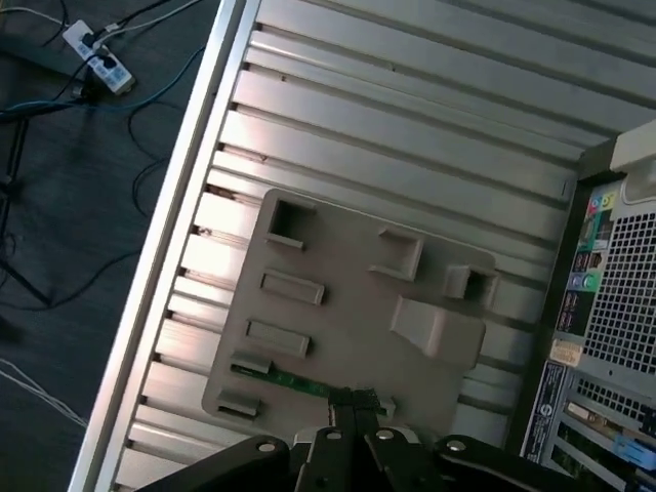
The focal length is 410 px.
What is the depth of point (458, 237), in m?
0.374
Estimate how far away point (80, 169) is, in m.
1.181
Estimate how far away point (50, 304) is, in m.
1.164
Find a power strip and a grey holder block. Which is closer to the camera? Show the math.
Power strip: at (117, 77), depth ~ 117.5 cm
Grey holder block: at (449, 337), depth ~ 22.5 cm
Comparison: 22.5 < 117.5
Closer to the camera: grey holder block
